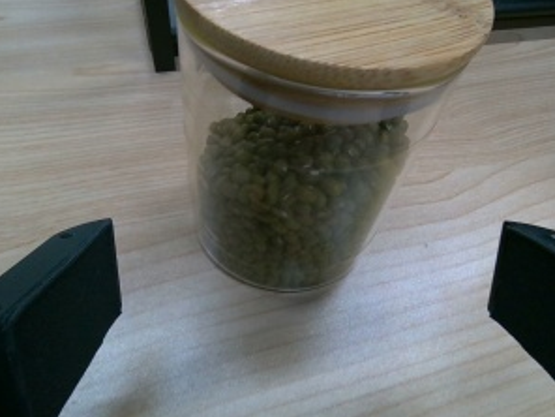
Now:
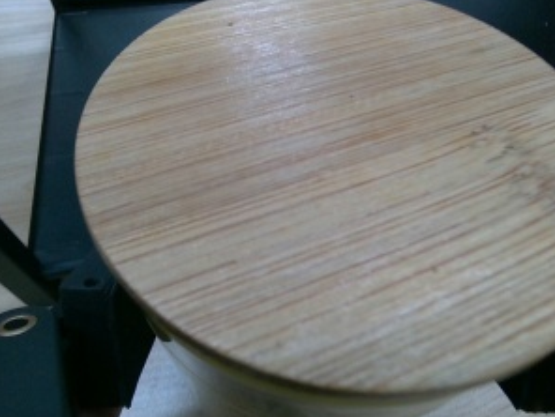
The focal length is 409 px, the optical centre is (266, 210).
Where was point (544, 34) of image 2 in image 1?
out of view
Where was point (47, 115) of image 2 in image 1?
out of view
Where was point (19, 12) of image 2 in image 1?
out of view
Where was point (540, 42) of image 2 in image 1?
out of view
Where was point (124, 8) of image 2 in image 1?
out of view
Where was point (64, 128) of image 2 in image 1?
out of view
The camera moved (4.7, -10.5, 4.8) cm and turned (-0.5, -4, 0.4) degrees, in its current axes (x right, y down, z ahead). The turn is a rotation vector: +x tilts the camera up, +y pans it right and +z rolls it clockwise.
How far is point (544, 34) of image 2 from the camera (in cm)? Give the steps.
Match in image 1: out of view, so can't triangulate
Depth ≈ 24.9 cm
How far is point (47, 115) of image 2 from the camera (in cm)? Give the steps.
Match in image 1: out of view, so can't triangulate
Depth ≈ 19.6 cm
